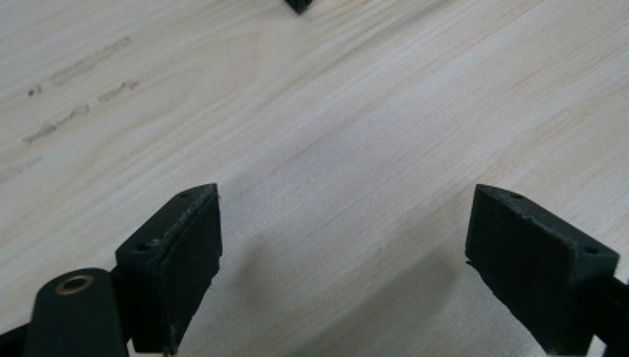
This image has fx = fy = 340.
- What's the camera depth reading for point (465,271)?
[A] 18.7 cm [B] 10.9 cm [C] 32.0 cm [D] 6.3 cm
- B
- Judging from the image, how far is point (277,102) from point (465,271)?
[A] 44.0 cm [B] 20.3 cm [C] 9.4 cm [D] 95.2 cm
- C
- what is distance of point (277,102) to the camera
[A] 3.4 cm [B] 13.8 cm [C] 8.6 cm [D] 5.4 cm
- B
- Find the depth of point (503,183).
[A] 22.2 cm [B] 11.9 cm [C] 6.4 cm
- B
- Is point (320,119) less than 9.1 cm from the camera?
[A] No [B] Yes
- A
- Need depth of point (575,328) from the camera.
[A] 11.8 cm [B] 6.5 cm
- B
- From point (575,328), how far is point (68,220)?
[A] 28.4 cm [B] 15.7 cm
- B
